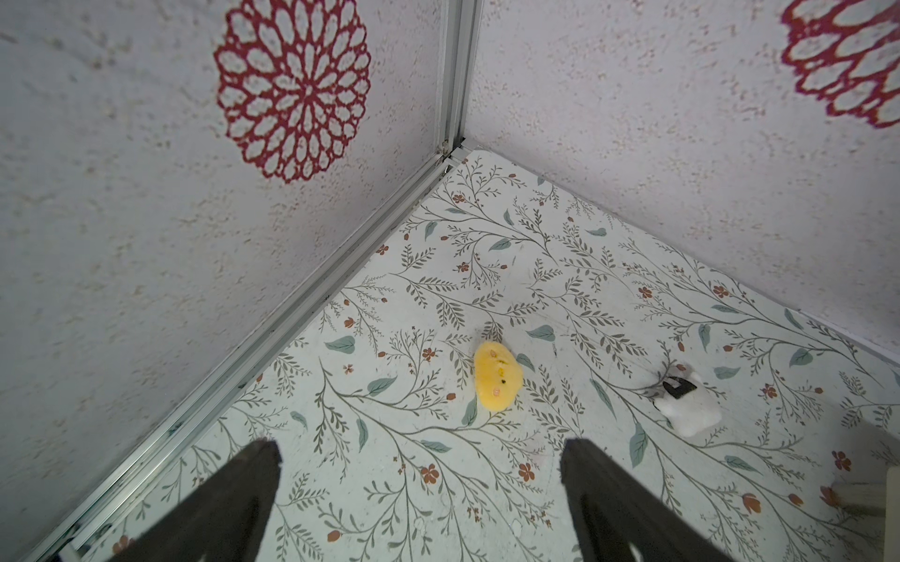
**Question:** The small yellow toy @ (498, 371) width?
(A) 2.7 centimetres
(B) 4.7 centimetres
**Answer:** B

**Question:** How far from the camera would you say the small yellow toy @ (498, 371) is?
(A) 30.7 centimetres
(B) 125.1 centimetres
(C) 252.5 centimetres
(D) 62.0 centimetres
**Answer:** A

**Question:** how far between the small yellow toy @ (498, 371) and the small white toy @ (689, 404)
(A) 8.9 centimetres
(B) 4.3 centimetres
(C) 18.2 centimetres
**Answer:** C

